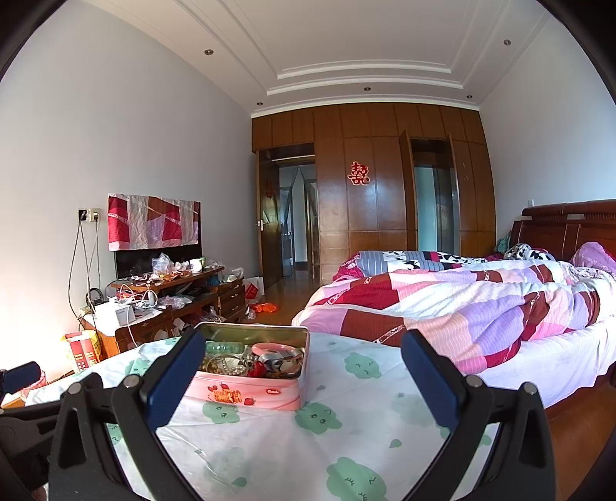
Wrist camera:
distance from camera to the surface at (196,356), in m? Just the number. 0.09
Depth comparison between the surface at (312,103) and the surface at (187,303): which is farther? surface at (312,103)
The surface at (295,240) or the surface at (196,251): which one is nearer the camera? surface at (196,251)
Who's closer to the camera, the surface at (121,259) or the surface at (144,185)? surface at (121,259)
